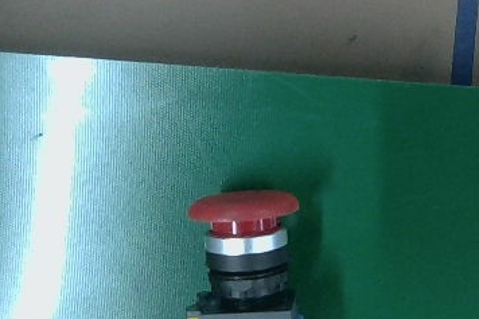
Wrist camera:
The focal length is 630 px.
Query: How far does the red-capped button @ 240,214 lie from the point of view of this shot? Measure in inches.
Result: 8.4 in
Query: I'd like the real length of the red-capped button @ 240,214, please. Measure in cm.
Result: 3.6 cm
